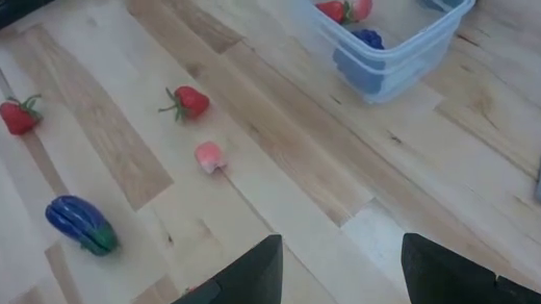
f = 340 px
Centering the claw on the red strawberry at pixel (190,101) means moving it 135 millimetres left and 17 millimetres up.
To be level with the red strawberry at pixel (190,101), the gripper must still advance 261 millimetres.
